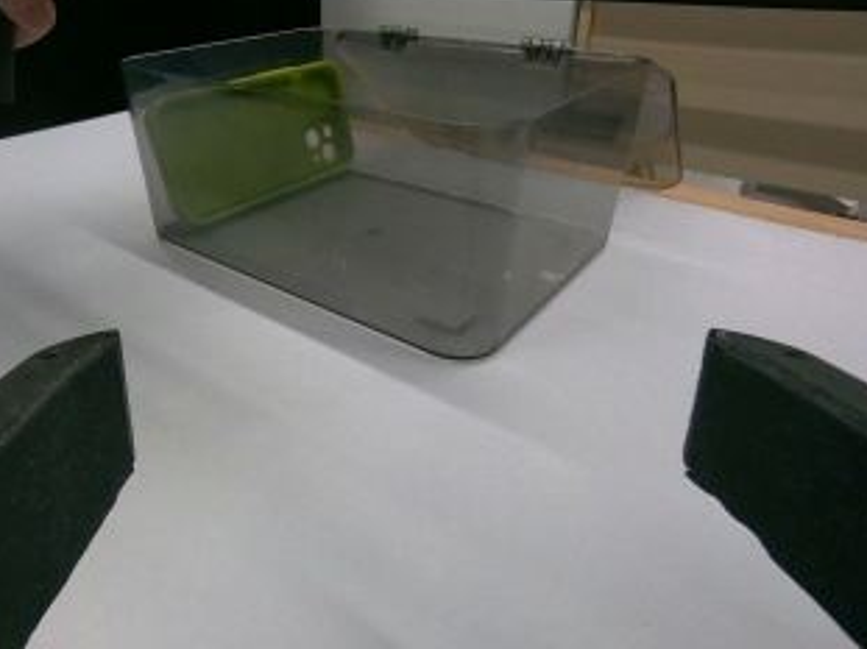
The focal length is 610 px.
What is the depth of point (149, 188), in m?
0.34
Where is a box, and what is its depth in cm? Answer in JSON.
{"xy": [391, 168], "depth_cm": 22.8}
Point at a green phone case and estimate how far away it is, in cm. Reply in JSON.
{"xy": [246, 135], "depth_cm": 27.1}
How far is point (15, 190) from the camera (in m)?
0.44
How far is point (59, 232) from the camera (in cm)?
37.3
